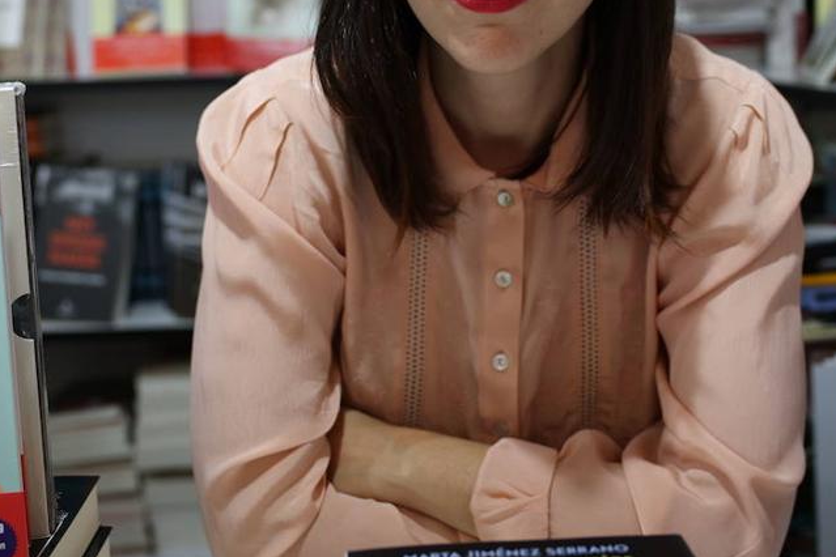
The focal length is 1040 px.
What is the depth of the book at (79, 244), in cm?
230.3
